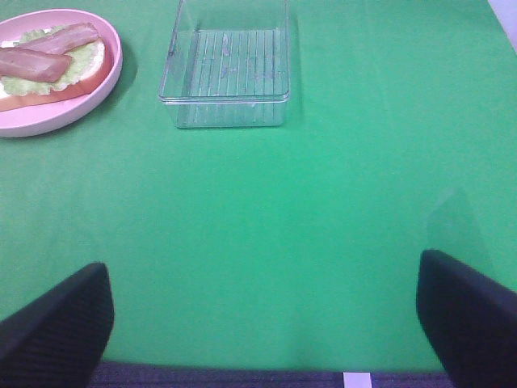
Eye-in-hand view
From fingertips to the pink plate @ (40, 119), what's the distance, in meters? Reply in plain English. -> Measured at the fingertips, my distance to the pink plate @ (40, 119) is 0.42 meters.
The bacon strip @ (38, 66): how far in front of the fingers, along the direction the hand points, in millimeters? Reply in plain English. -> In the gripper's forward direction, the gap from the tips to the bacon strip @ (38, 66) measures 379 millimeters.
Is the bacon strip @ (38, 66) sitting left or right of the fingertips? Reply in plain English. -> From the hand's current position, the bacon strip @ (38, 66) is to the left.
